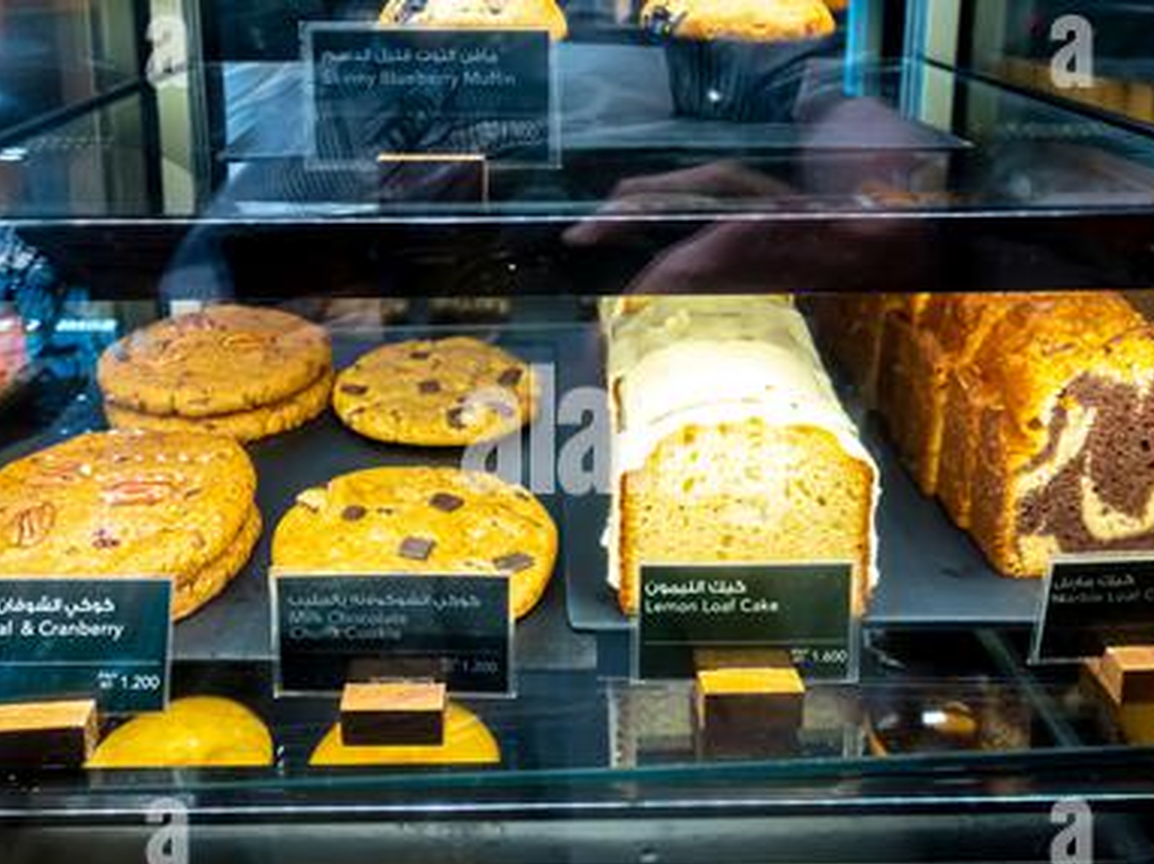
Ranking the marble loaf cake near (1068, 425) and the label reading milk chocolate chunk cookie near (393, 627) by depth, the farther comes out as the marble loaf cake.
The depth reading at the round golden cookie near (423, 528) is 30.7 inches.
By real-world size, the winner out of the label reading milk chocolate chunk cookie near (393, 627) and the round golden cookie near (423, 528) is the round golden cookie.
